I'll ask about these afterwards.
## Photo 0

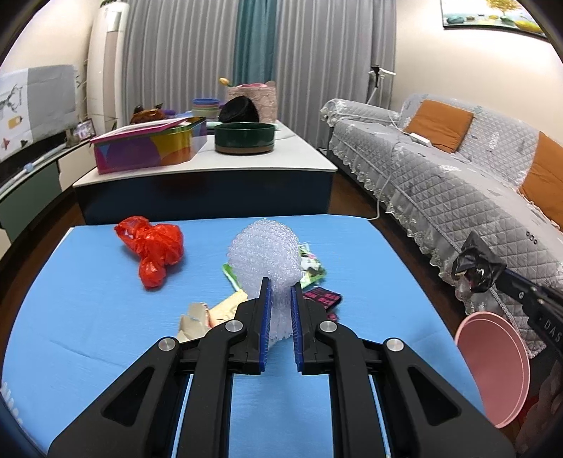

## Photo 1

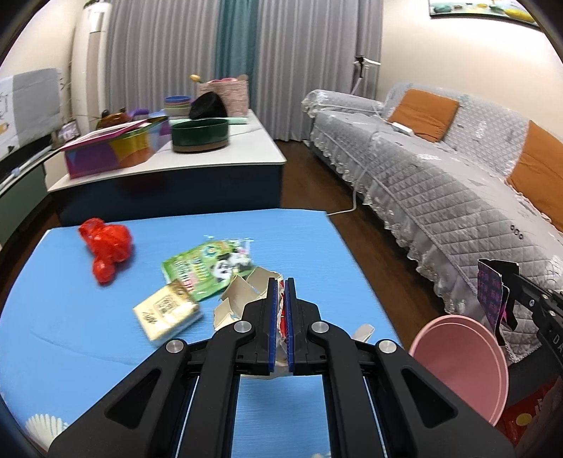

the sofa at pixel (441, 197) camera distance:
21.6 inches
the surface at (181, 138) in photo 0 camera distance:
14.4 inches
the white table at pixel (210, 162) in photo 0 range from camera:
15.7 inches
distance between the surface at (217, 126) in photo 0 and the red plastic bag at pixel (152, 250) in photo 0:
13.4 inches
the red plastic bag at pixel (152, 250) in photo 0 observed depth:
9.7 inches
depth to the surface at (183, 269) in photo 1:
11.2 inches
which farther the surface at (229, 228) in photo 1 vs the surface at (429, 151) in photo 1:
the surface at (429, 151) in photo 1
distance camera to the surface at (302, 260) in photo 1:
13.1 inches
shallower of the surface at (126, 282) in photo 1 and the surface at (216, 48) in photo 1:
the surface at (126, 282) in photo 1
